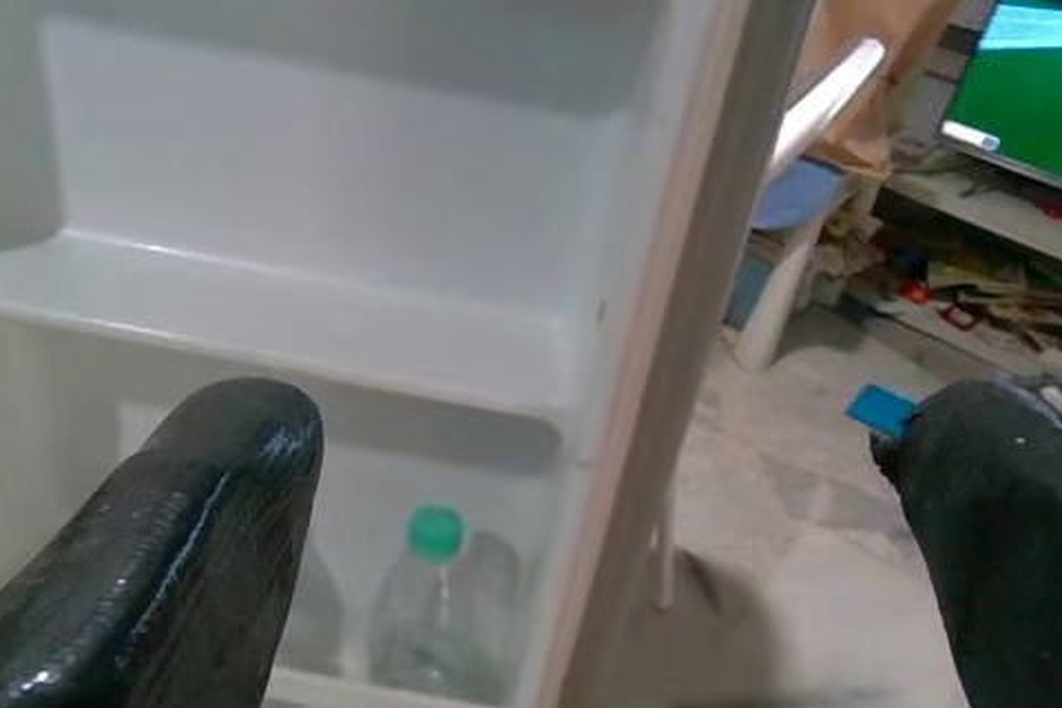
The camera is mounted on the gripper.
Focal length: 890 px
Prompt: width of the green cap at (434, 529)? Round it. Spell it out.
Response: three centimetres

